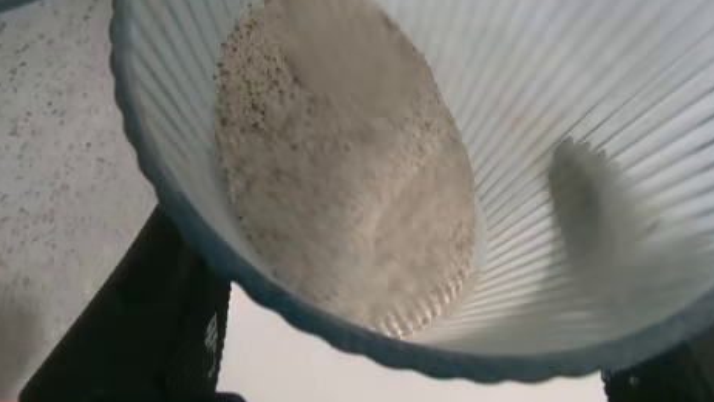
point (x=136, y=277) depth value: 8.1 cm
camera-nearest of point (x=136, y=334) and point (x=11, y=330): point (x=136, y=334)
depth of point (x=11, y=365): 29.3 cm
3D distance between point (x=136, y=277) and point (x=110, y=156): 22.1 cm
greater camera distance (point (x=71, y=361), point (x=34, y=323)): point (x=34, y=323)
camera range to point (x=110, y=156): 27.5 cm
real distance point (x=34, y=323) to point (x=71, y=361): 27.1 cm
